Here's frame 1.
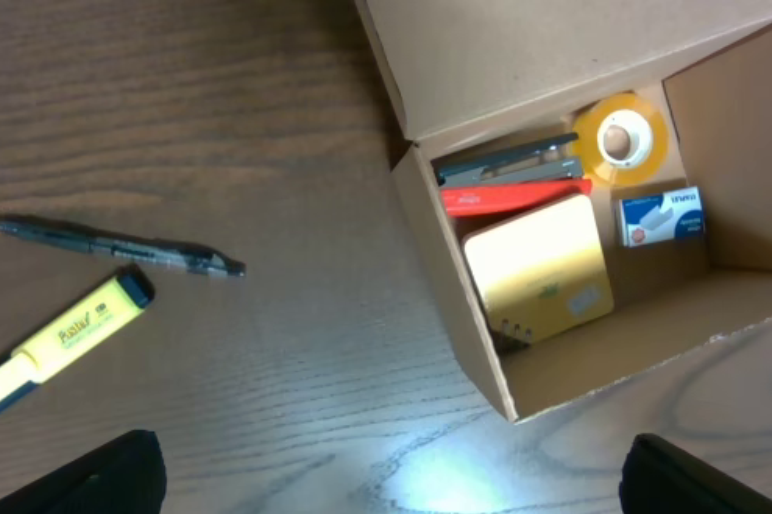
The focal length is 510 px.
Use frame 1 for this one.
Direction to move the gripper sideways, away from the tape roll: left.
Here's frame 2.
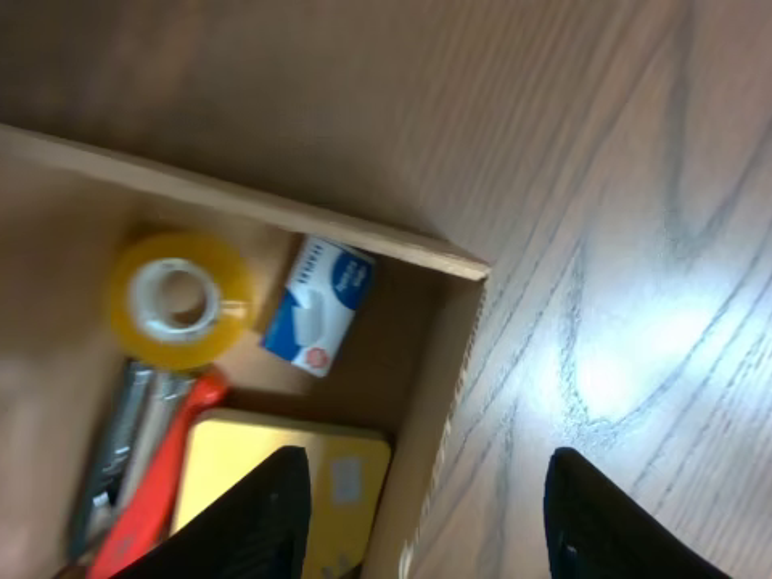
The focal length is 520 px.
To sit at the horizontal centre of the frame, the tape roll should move right.
